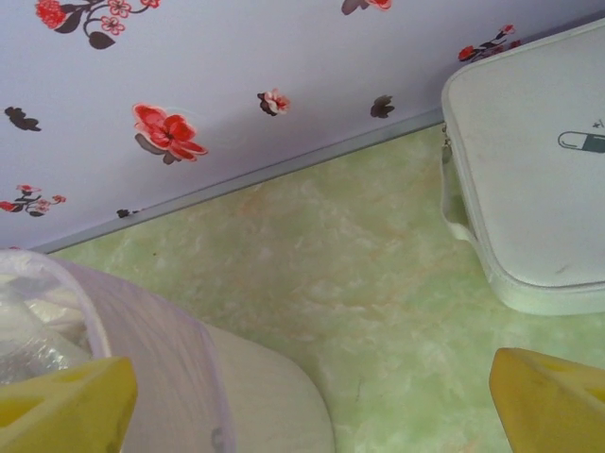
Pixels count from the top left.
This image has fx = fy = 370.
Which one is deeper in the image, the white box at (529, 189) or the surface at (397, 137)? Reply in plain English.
Ranking the surface at (397, 137) and the white box at (529, 189) by depth, the farther comes out as the surface at (397, 137).
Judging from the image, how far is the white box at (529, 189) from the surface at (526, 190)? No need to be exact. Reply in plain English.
The direct distance between the white box at (529, 189) and the surface at (526, 190) works out to 3 mm.
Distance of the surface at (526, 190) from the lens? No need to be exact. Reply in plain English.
The surface at (526, 190) lies at roughly 315 mm from the camera.
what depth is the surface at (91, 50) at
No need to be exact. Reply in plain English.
Relative to the camera, the surface at (91, 50) sits at a depth of 389 mm.
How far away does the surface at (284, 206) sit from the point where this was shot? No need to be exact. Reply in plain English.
The camera is separated from the surface at (284, 206) by 523 mm.
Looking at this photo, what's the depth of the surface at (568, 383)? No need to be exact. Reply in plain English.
The camera is separated from the surface at (568, 383) by 70 mm.
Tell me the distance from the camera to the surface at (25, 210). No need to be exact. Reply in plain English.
The depth of the surface at (25, 210) is 633 mm.
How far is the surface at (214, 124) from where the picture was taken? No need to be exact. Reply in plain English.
The estimated depth of the surface at (214, 124) from the camera is 498 mm.
